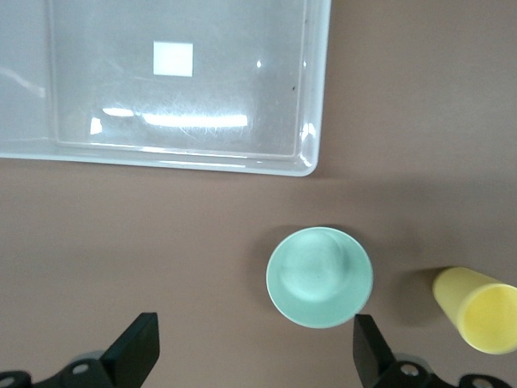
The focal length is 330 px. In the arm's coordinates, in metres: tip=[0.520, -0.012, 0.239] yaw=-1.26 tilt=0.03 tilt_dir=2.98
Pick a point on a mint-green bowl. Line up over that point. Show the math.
Mint-green bowl: pixel (318, 271)
Going straight down, the gripper lands at: (271, 234)
Offset right in the picture ≈ 0.059 m
Offset up in the picture ≈ -0.048 m
Picture right, in the arm's axes = (cos(yaw), sin(yaw)) = (cos(-1.26), sin(-1.26)) = (0.306, -0.952)
Picture up, in the arm's axes = (-sin(yaw), cos(yaw)) = (0.952, 0.306)
Move = offset right × picture right + offset up × picture up = 0.059 × (0.306, -0.952) + (-0.048) × (0.952, 0.306) = (-0.028, -0.071) m
New position = tip + move = (0.520, -0.012) + (-0.028, -0.071) = (0.492, -0.083) m
Distance to move = √((-0.028)² + (-0.071)²) = 0.076 m
Lined up before moving (within 0.02 m)? 0.076 ≥ 0.02, so no
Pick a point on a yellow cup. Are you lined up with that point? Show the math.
Yellow cup: pixel (493, 315)
Going straight down, the gripper lands at: (271, 234)
Offset right in the picture ≈ 0.256 m
Offset up in the picture ≈ -0.093 m
Picture right, in the arm's axes = (cos(yaw), sin(yaw)) = (cos(-1.26), sin(-1.26)) = (0.306, -0.952)
Picture up, in the arm's axes = (-sin(yaw), cos(yaw)) = (0.952, 0.306)
Move = offset right × picture right + offset up × picture up = 0.256 × (0.306, -0.952) + (-0.093) × (0.952, 0.306) = (-0.010, -0.272) m
New position = tip + move = (0.520, -0.012) + (-0.010, -0.272) = (0.510, -0.284) m
Distance to move = √((-0.010)² + (-0.272)²) = 0.272 m
Lined up (within 0.02 m)? 0.272 ≥ 0.02, so no
